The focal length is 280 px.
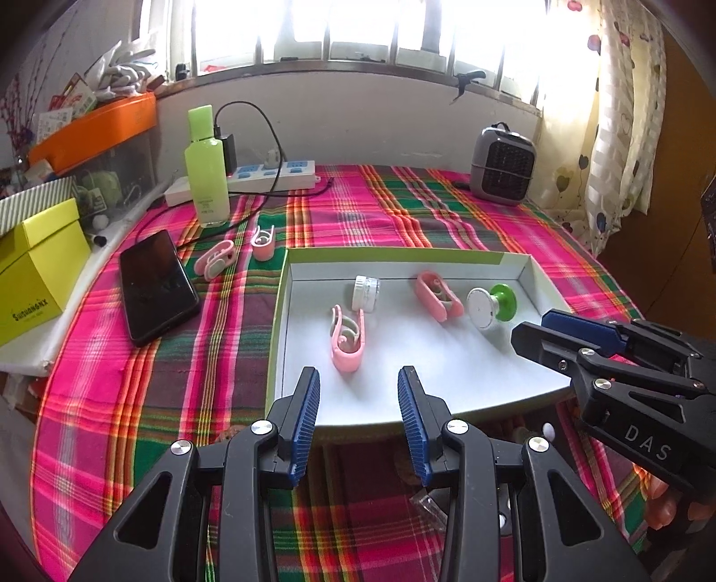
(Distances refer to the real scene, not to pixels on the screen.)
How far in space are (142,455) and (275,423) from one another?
13.8 cm

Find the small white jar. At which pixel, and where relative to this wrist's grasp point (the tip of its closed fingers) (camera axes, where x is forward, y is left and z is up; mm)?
(366, 293), offset (78, -7, 43)

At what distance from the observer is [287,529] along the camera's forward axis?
109 millimetres

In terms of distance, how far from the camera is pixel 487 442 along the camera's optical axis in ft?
0.224

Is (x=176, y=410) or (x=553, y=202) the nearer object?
(x=176, y=410)

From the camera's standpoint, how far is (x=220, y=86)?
375mm

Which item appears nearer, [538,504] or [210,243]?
[538,504]

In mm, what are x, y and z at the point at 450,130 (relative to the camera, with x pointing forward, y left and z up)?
(531, -219, 408)

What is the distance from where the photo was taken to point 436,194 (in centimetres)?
41.6

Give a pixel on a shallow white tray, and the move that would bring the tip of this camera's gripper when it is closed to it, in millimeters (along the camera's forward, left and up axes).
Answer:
(403, 262), offset (108, -40, 71)

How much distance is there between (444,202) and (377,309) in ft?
0.877

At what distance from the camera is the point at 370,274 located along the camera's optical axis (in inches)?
9.60

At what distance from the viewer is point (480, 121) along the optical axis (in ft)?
1.695

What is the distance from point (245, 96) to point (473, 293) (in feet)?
1.825

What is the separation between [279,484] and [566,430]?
20.7cm

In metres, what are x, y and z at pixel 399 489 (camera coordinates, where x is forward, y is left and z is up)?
(0.130, -0.024, -0.106)

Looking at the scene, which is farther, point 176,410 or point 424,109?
point 424,109

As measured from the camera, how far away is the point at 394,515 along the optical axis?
119 millimetres

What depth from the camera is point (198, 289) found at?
22.7cm
